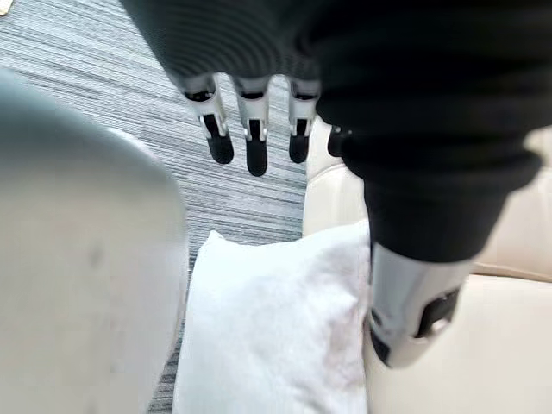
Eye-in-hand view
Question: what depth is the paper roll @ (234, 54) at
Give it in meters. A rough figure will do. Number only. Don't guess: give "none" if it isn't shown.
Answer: none

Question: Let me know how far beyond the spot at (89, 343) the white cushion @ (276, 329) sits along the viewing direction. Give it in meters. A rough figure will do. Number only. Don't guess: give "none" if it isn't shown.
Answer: 0.19

